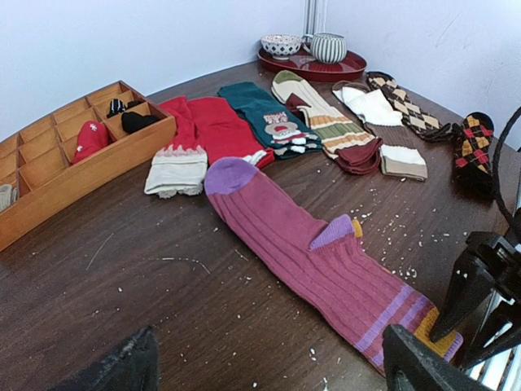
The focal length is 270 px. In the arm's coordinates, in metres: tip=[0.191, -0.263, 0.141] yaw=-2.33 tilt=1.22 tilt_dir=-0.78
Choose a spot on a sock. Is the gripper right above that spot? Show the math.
Sock: pixel (317, 257)
Where the gripper would land: (265, 385)
Offset right in the image ≈ 0.048 m
Offset up in the image ≈ 0.114 m
Image right, in the arm's axes = (cos(yaw), sin(yaw)) = (cos(-2.33), sin(-2.33)) = (-0.688, -0.725)
Image up, in the arm's axes = (-sin(yaw), cos(yaw)) = (0.725, -0.688)
Move = offset right * image right + offset up * image up = 0.048 * (-0.688, -0.725) + 0.114 * (0.725, -0.688) = (0.050, -0.113) m
Goal = tip + move = (0.191, -0.263) + (0.050, -0.113) = (0.241, -0.376) m
Length of the move = sqrt(0.050^2 + (-0.113)^2) = 0.124 m
Lined up (within 0.02 m)? 0.124 >= 0.02, so no
